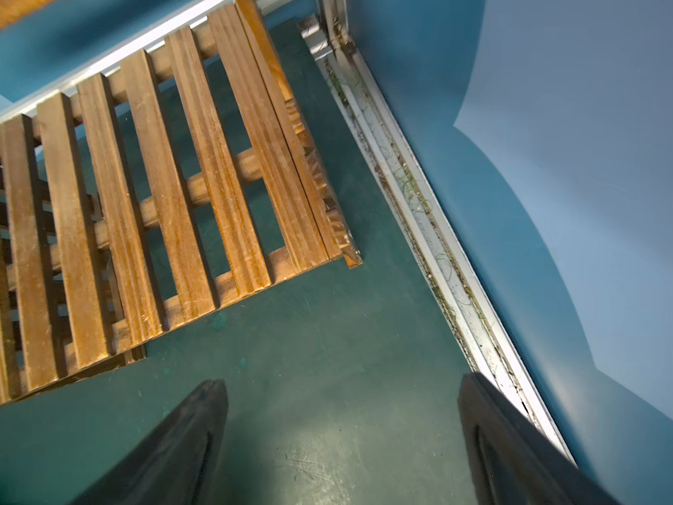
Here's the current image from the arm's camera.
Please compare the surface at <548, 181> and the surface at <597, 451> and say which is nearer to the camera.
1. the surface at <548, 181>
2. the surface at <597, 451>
1
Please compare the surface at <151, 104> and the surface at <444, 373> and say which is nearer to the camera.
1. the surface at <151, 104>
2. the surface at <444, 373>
1
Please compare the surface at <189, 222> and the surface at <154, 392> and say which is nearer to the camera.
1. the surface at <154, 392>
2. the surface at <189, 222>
2
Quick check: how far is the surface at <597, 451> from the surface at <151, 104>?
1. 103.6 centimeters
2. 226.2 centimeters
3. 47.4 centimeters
3
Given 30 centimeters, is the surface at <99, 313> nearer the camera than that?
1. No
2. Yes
2
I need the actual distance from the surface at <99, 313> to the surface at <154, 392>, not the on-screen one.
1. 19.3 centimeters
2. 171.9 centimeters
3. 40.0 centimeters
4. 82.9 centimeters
1
